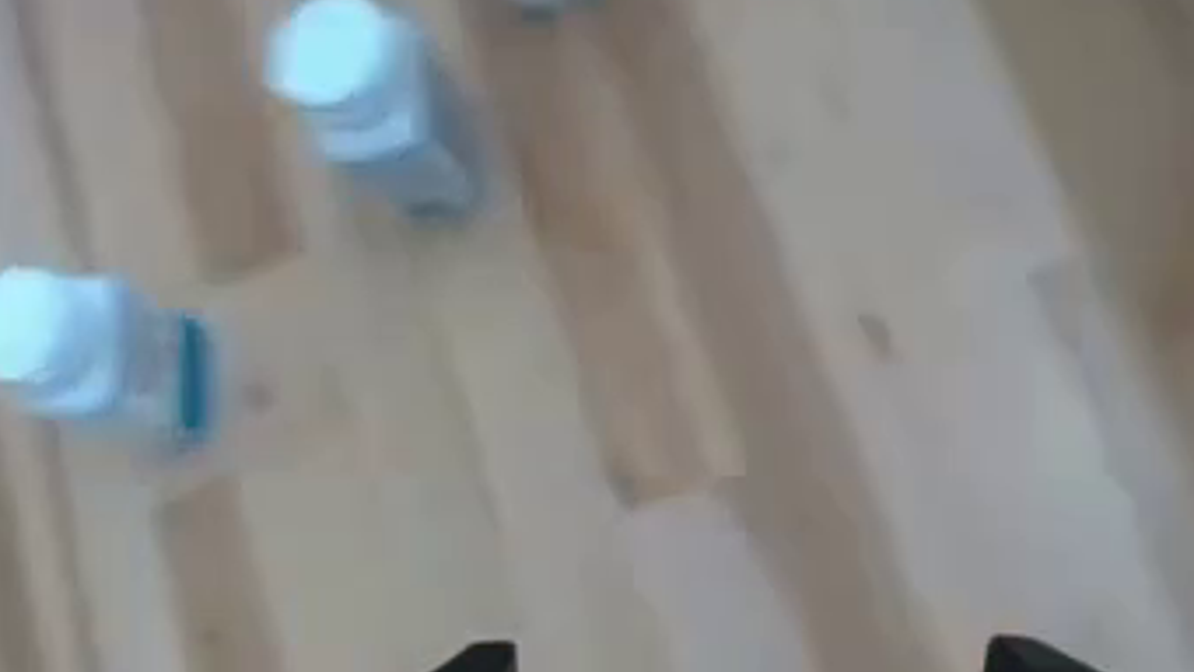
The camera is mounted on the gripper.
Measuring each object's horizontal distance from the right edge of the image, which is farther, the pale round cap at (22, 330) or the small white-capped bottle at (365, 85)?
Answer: the pale round cap
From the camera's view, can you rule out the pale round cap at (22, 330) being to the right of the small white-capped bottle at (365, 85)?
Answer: yes
